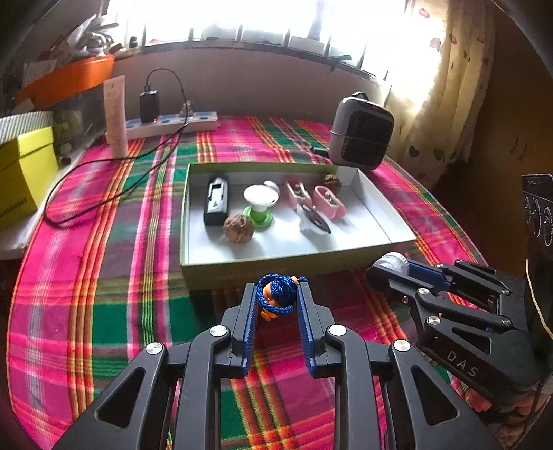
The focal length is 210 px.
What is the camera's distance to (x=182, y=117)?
0.377 metres

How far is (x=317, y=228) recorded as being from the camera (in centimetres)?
20.9

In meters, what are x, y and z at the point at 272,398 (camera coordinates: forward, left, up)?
(0.116, 0.003, -0.112)

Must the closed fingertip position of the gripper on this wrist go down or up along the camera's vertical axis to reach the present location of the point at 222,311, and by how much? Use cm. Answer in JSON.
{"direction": "down", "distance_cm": 2.5}

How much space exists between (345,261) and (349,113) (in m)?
0.261

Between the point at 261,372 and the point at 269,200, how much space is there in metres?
0.152

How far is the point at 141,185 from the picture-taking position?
0.239m

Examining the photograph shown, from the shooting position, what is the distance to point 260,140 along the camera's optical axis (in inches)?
15.69

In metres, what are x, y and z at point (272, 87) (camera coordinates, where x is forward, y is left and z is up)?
(0.525, 0.011, 0.439)

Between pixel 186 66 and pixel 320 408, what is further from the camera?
pixel 186 66

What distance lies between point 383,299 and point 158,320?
0.675 ft

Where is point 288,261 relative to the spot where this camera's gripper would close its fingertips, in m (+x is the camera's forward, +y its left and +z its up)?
(0.032, -0.009, 0.015)

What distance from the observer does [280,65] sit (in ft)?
1.580

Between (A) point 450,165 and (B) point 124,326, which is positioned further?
(A) point 450,165

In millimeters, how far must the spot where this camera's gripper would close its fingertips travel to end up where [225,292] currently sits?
56

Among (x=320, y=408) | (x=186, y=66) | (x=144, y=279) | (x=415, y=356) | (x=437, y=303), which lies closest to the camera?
(x=415, y=356)

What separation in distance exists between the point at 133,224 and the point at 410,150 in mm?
908

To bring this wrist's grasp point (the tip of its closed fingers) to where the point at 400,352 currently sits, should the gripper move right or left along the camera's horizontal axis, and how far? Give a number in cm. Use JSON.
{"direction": "right", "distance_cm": 4.4}

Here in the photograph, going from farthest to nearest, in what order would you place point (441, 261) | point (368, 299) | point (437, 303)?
point (441, 261)
point (368, 299)
point (437, 303)

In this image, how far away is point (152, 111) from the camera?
339 mm

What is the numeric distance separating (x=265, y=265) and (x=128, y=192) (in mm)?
212

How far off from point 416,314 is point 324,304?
0.088 metres

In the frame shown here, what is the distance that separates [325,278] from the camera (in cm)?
19.4

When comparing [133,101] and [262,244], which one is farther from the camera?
[133,101]

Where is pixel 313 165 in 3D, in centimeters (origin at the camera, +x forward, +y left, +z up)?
(27.6, -5.1, 9.5)

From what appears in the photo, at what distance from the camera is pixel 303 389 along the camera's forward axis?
0.406 ft

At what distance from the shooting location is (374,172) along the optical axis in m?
0.396
